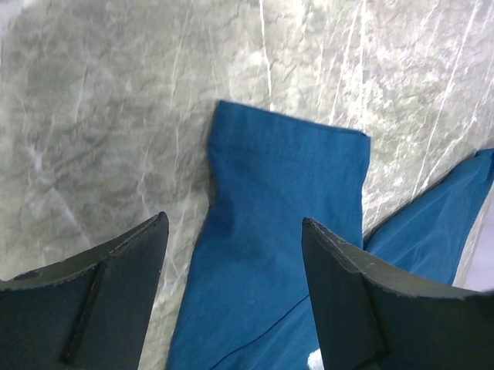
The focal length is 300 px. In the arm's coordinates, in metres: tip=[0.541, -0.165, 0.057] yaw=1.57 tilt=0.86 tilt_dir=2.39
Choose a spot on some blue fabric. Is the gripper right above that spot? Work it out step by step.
Blue fabric: at (283, 169)
Going straight down, the gripper lands at: (195, 201)
Offset right in the picture ≈ 0.069 m
Offset up in the picture ≈ 0.010 m
Picture right, in the arm's axes = (cos(yaw), sin(yaw)) = (cos(1.57), sin(1.57)) = (0.001, 1.000)
Picture up, in the arm's axes = (-sin(yaw), cos(yaw)) = (-1.000, 0.001)
Move = offset right · picture right + offset up · picture up = 0.069 · (0.001, 1.000) + 0.010 · (-1.000, 0.001) = (-0.010, 0.069) m
Goal = tip + move = (0.541, -0.165) + (-0.010, 0.069) = (0.531, -0.096) m
Distance to move = √((-0.010)² + 0.069²) = 0.070 m
Lined up (within 0.02 m)? 0.070 ≥ 0.02, so no
